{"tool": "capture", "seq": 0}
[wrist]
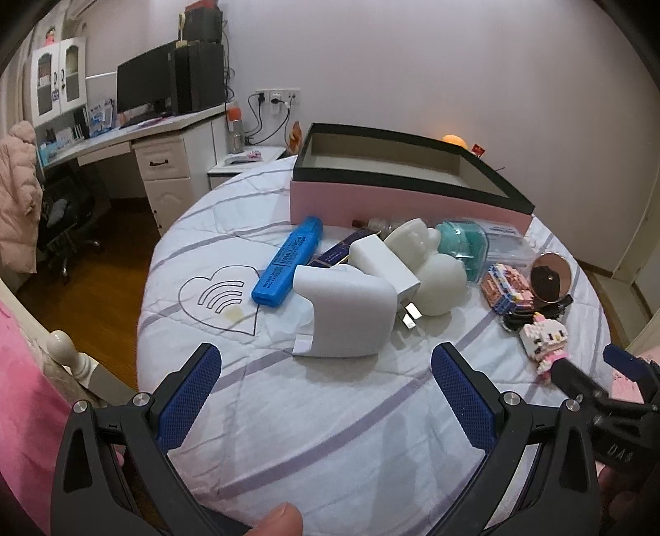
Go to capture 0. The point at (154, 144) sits 802 mm from the camera.
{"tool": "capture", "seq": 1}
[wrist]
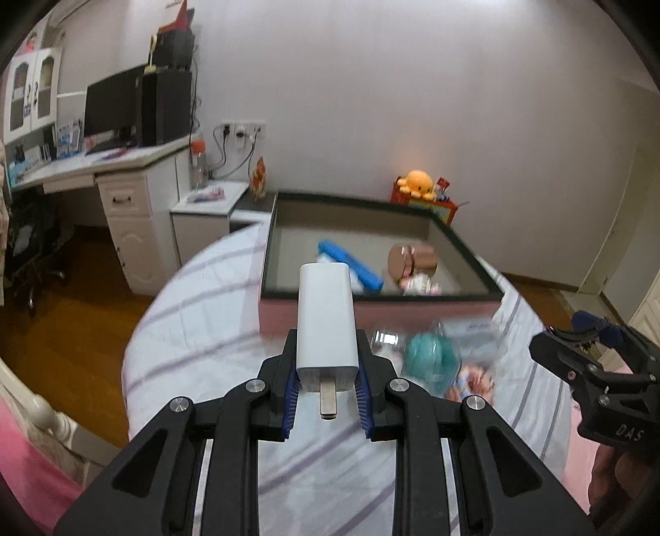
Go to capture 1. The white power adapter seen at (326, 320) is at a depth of 100 mm.
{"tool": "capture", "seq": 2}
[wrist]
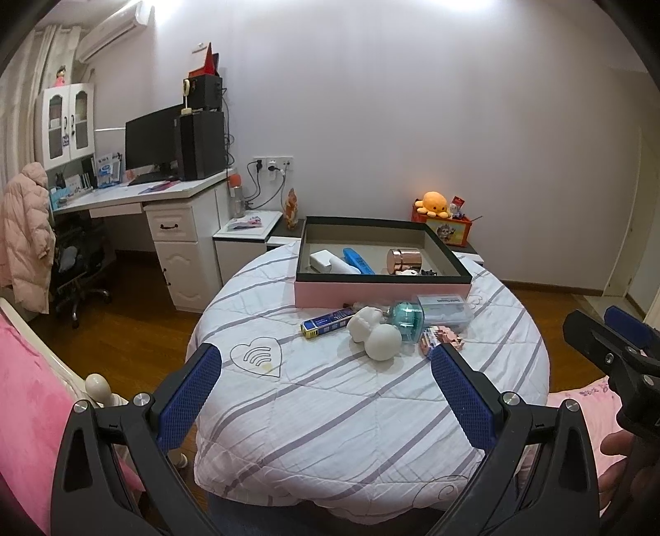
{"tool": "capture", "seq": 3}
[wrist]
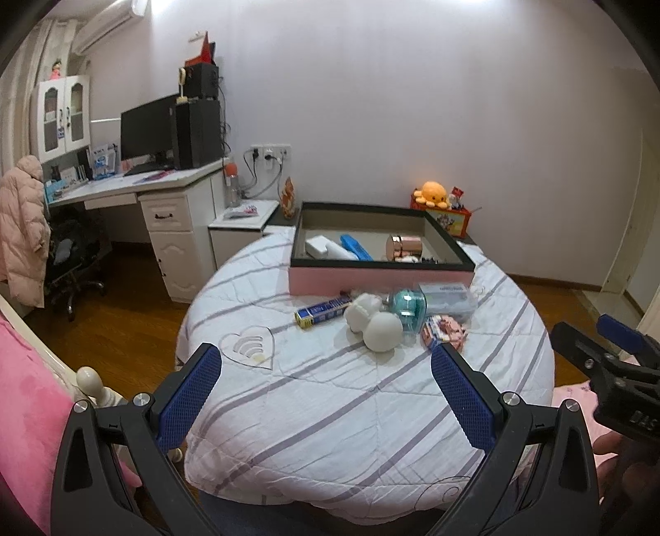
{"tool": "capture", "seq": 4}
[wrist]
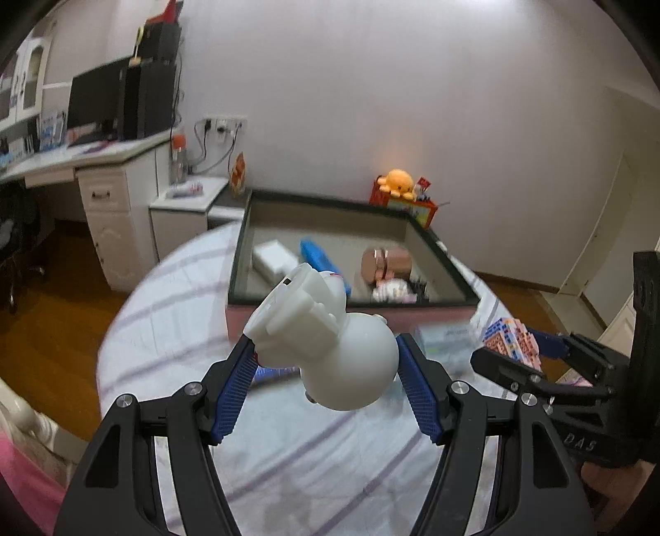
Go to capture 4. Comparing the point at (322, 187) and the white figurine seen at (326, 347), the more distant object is the point at (322, 187).
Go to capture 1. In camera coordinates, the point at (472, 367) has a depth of 211 mm.
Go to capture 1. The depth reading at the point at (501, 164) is 1210 mm.
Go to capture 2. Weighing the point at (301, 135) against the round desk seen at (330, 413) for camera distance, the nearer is the round desk seen at (330, 413).
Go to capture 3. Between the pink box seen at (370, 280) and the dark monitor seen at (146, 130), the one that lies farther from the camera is the dark monitor.
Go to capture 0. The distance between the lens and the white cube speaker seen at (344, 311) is 122 mm.
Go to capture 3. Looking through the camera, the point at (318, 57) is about 1022 mm away.
